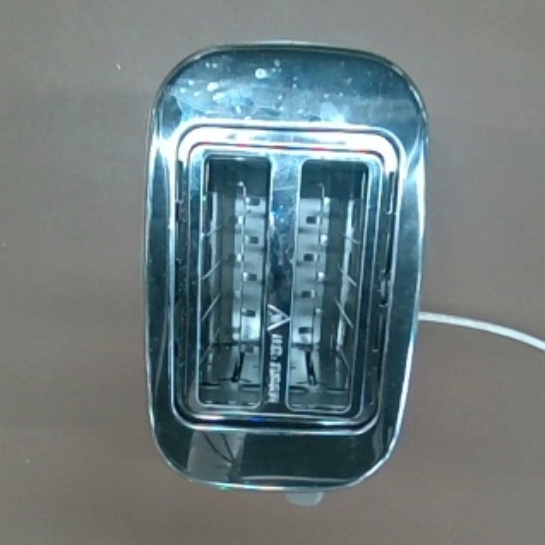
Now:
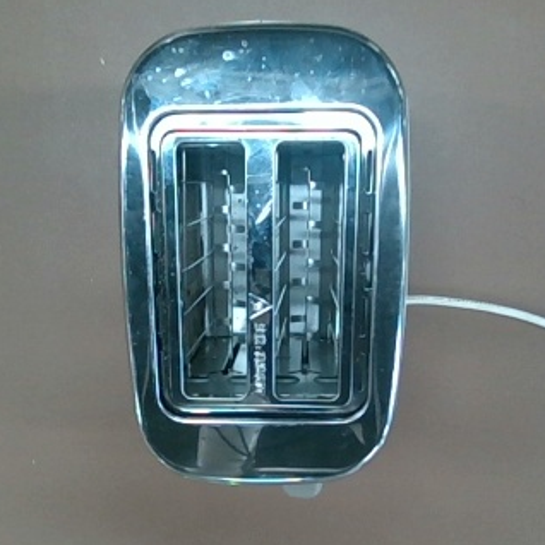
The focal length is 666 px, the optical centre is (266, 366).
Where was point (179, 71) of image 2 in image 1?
[211, 85]
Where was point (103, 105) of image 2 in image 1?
[117, 109]
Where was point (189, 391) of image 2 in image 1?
[202, 398]
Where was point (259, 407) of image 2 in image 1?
[272, 416]
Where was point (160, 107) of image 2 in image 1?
[190, 119]
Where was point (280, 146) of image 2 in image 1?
[305, 163]
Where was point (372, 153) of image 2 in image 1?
[394, 175]
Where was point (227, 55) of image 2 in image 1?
[259, 73]
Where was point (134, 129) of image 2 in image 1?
[163, 139]
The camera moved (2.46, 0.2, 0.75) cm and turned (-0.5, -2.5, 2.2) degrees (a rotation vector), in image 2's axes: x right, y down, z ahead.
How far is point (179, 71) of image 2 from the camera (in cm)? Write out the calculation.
Same point in image 1: (211, 85)
Lens distortion: small
Without the rotation = (211, 85) rotated by (0.5, 2.5, -2.2) degrees = (229, 81)
Disparity in x = 229 − 179 = 50 px
Pixels from centre = 229 − 266 = -37 px
Depth = (focal length × move right − pixels from centre × move ahead) ÷ disparity = (666 × 2.46 − (-37) × 0.75) ÷ 50 = (1638.36 − (-27.75)) ÷ 50 = 1666.11 ÷ 50 = 33.3 cm
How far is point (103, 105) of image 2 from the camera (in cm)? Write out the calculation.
Same point in image 1: (117, 109)
Lens distortion: small
Without the rotation = (117, 109) rotated by (0.5, 2.5, -2.2) degrees = (137, 110)
Disparity in x = 137 − 103 = 34 px
Pixels from centre = 137 − 266 = -129 px
Depth = (focal length × move right − pixels from centre × move ahead) ÷ disparity = (666 × 2.46 − (-129) × 0.75) ÷ 34 = (1638.36 − (-96.75)) ÷ 34 = 1735.11 ÷ 34 = 51.0 cm
